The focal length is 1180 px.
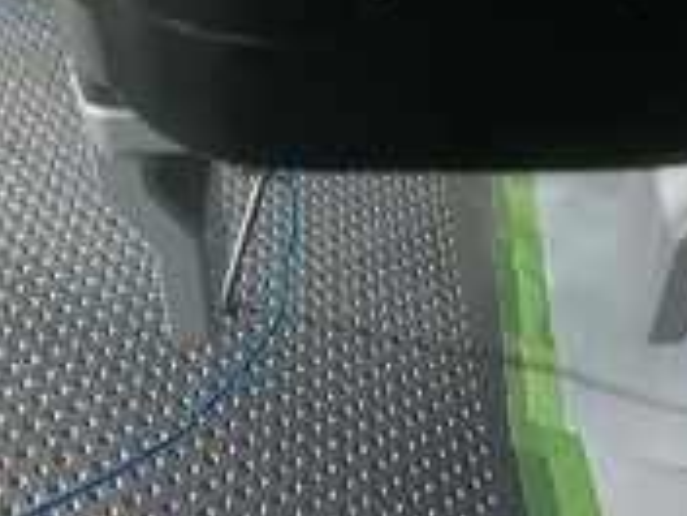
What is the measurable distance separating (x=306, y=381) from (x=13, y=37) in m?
0.416

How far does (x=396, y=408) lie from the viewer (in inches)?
29.35

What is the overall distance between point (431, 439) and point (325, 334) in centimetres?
10.4

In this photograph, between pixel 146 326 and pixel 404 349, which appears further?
pixel 404 349

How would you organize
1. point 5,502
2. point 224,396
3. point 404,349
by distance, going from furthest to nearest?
1. point 404,349
2. point 224,396
3. point 5,502

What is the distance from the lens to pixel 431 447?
72.7 centimetres

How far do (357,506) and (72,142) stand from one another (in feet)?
1.196

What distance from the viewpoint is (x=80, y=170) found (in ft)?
2.781

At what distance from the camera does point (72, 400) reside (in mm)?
672

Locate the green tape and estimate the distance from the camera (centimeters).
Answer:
(540, 357), 83.2 centimeters

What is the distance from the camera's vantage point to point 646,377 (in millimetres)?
868

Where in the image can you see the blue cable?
[76,494]

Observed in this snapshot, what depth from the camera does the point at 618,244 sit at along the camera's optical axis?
98.9cm

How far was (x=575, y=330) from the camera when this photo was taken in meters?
0.876

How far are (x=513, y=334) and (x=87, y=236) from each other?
0.305 m

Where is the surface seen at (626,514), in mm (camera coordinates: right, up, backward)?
(175, -159, -736)

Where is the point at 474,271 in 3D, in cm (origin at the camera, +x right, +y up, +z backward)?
(9.9, -1.0, -89.3)

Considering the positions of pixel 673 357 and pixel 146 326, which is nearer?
pixel 146 326

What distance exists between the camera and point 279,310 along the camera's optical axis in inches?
30.68
